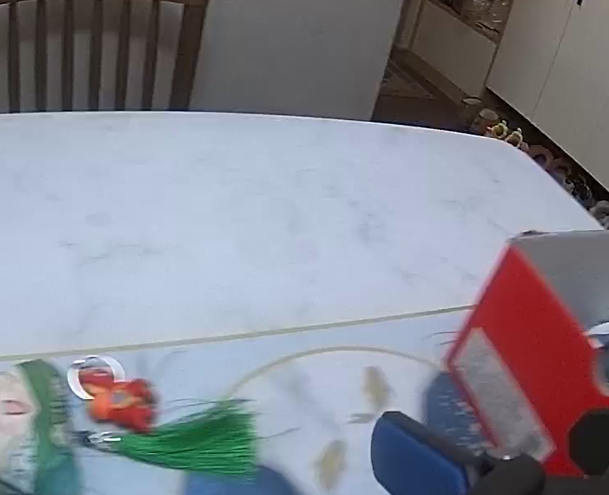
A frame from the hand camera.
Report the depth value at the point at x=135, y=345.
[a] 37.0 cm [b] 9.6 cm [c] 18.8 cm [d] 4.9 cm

[a]

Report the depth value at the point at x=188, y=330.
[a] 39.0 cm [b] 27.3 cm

[a]

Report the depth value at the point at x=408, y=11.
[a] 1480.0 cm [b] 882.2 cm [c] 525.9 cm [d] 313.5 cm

[d]

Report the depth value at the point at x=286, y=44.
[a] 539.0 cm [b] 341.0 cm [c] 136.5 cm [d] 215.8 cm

[c]

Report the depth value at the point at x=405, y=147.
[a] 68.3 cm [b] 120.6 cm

[a]

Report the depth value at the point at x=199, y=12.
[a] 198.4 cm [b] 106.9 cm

[b]

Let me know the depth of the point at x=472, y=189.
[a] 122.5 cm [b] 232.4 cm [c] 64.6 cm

[c]

